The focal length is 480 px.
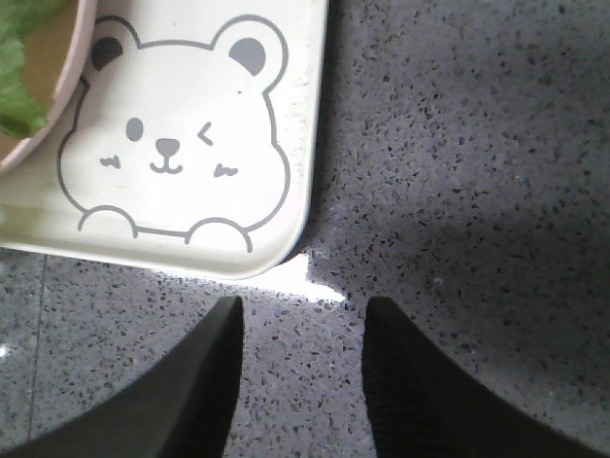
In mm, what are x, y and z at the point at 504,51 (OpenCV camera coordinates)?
(75, -67, 180)

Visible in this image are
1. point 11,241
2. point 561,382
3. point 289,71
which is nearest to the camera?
point 561,382

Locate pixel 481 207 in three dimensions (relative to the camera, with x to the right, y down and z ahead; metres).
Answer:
(0.067, -0.008, 0.184)

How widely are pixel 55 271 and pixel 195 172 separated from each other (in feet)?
0.308

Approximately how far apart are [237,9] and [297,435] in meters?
0.184

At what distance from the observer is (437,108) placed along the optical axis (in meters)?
0.187

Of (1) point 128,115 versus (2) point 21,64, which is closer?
(2) point 21,64

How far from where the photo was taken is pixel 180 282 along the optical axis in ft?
0.731

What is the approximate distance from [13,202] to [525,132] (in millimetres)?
235

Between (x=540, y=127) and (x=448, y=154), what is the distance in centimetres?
3.3

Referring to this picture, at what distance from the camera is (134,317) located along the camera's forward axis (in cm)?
23.1

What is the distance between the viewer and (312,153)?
7.37 inches

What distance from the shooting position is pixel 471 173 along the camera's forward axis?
0.184 meters

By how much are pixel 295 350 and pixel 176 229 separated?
0.247 feet

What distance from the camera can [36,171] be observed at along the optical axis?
23.5 centimetres

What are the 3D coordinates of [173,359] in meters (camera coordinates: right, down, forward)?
(-0.023, 0.023, 0.086)

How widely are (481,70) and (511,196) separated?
0.163 ft

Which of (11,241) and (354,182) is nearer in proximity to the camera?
(354,182)

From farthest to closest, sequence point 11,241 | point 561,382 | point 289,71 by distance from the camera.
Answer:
1. point 11,241
2. point 289,71
3. point 561,382

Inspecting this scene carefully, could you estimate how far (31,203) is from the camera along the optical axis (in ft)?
0.775

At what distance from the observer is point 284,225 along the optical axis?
7.99 inches

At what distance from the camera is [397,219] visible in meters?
0.193

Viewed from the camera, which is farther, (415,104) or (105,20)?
(105,20)
